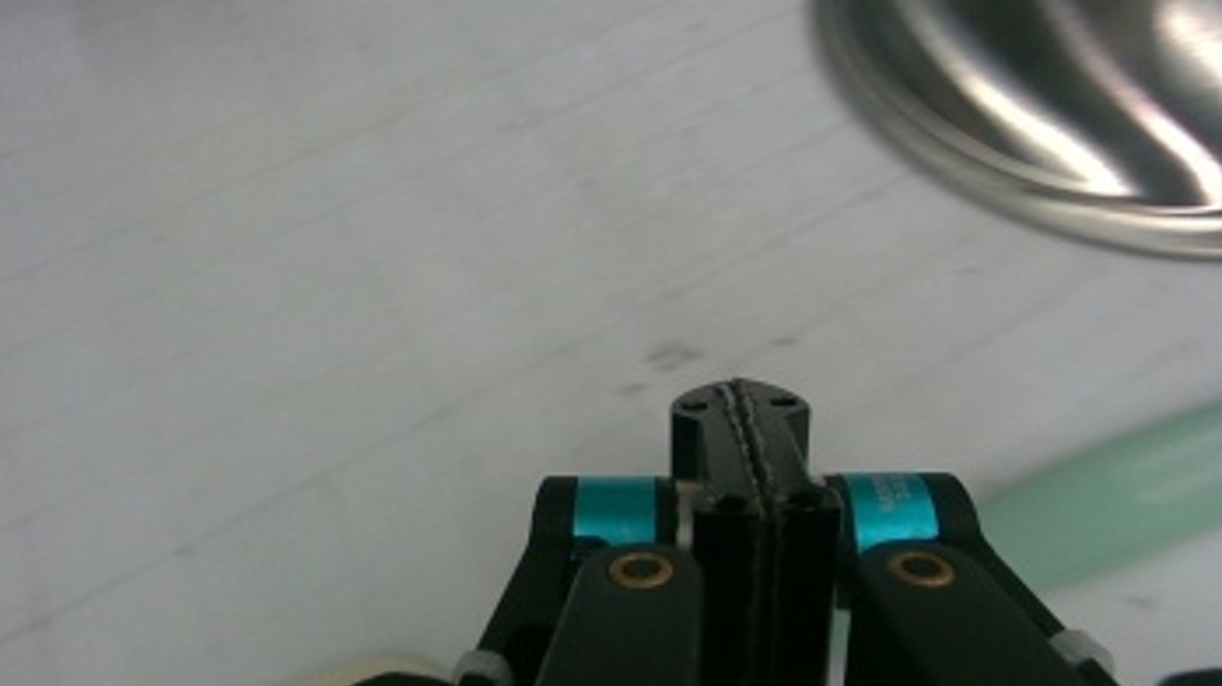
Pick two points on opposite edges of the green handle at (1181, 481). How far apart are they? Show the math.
Actual span ≈ 1.9 cm
Opposite edges: (1155, 420), (1202, 530)
Apparent span = sqrt((1202 - 1155)^2 + (530 - 420)^2) = 120 px
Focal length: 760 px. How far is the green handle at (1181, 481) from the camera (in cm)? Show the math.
Depth = focal length * actual span / apparent span = 760 * 1.9 / 120 = 12.0 cm
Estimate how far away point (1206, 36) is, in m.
0.15
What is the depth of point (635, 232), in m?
0.15
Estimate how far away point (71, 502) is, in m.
0.13
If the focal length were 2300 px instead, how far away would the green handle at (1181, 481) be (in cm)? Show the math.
Depth = focal length * actual span / apparent span = 2300 * 1.9 / 120 = 36.4 cm
